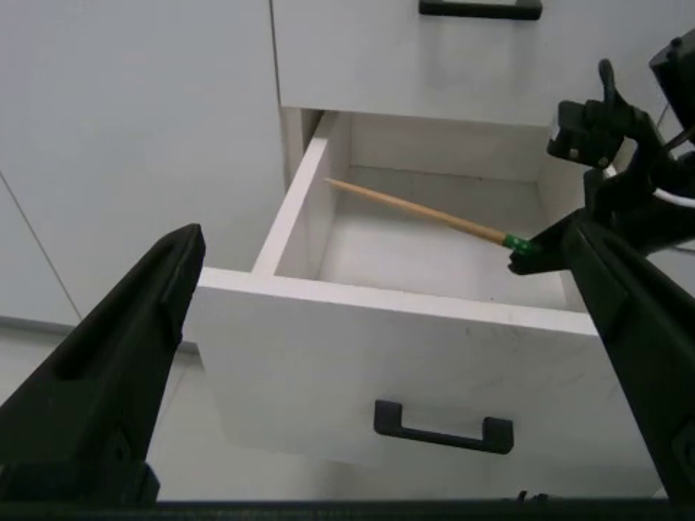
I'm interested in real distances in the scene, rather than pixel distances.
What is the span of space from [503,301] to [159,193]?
1.428 ft

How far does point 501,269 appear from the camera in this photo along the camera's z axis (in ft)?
1.883

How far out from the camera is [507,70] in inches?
17.54

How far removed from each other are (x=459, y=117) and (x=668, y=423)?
1.424 ft

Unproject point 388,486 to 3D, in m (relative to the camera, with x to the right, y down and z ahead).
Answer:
(0.063, 0.344, 0.710)

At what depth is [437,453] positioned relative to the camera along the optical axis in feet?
1.277

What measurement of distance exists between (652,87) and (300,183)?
0.340 m

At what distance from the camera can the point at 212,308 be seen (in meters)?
0.305

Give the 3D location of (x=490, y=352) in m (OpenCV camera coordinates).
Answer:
(0.091, 0.059, 0.300)

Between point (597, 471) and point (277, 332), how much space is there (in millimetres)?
283

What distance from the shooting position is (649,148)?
0.979 feet

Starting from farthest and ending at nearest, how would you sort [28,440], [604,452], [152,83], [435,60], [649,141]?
[152,83]
[435,60]
[604,452]
[649,141]
[28,440]

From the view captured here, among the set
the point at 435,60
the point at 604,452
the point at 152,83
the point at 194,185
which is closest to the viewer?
the point at 604,452

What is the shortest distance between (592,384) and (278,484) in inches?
21.61

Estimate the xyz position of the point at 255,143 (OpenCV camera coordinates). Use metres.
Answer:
(-0.103, -0.129, 0.533)

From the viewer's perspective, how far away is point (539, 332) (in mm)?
284

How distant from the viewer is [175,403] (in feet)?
2.625

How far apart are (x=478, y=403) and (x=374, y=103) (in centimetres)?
30.8

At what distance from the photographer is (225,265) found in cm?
65.6

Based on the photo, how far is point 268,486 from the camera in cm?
70.9

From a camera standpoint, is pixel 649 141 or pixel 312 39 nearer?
pixel 649 141

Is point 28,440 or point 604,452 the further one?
point 604,452

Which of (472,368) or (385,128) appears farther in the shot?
(385,128)
